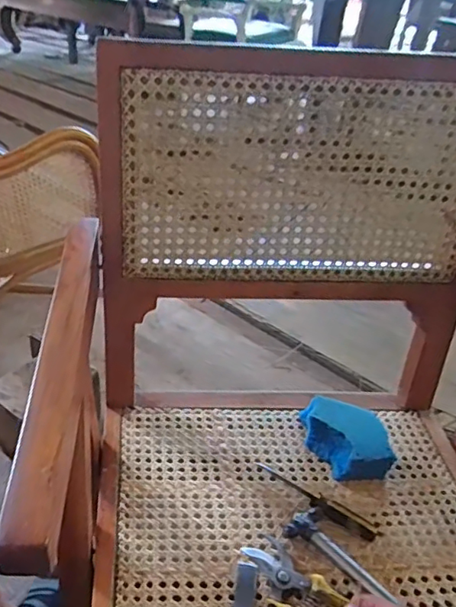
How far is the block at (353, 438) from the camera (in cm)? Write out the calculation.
Opposite edges: (304, 439), (389, 439)
True size ≈ 11.9 cm
Size in pixels = 389 - 304 = 85 px
Focal length ≈ 560 px
Distance from the camera = focal length * true size / size in pixels = 560 * 11.9 / 85 = 78.4 cm
